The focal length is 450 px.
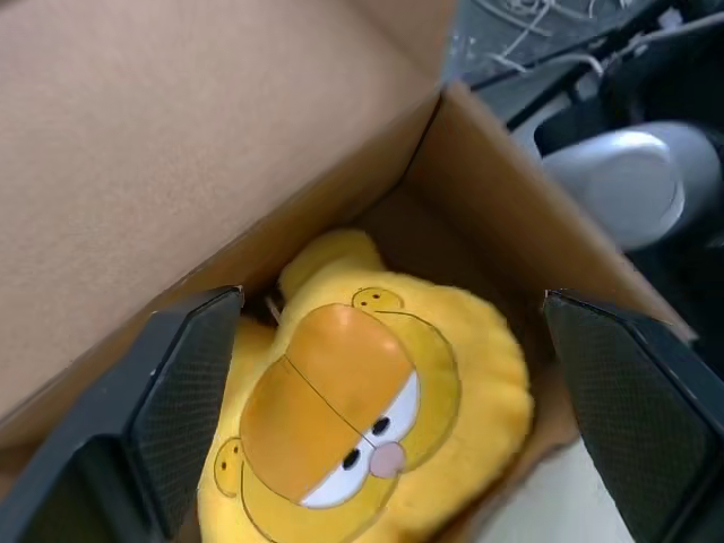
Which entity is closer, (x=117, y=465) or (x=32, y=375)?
(x=117, y=465)

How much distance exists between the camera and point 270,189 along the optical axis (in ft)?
0.44

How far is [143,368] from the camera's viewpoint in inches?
2.53

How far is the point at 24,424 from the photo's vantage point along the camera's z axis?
0.11 m

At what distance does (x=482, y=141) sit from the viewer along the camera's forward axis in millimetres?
142

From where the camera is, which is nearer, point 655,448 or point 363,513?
point 655,448

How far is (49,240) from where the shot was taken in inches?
5.03

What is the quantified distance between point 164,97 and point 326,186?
0.06m

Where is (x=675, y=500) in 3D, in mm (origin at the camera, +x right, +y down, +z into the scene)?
(46, 33, 64)

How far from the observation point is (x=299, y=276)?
0.16 metres

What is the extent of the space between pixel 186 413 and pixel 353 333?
0.07 metres

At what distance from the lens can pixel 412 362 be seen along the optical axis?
5.00 inches

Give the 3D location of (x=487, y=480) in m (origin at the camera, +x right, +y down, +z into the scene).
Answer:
(0.034, 0.056, 0.121)

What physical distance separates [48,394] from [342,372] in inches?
3.03

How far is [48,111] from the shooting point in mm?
142

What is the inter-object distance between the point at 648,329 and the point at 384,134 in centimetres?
9.6

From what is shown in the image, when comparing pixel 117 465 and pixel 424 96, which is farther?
pixel 424 96
